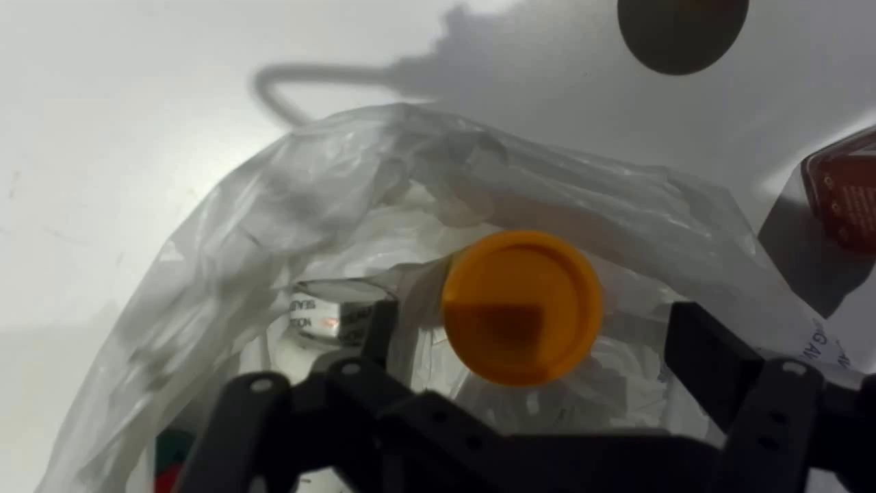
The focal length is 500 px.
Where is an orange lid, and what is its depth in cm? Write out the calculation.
Pixel: (523, 308)
Opposite edges: (441, 308), (602, 308)
Apparent size = 602 - 441 = 161 px
Actual size ≈ 5.1 cm
Depth = focal length * actual size / apparent size = 500 * 5.1 / 161 = 15.8 cm
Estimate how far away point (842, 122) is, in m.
0.211
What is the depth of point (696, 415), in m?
0.207
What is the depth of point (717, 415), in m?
0.131
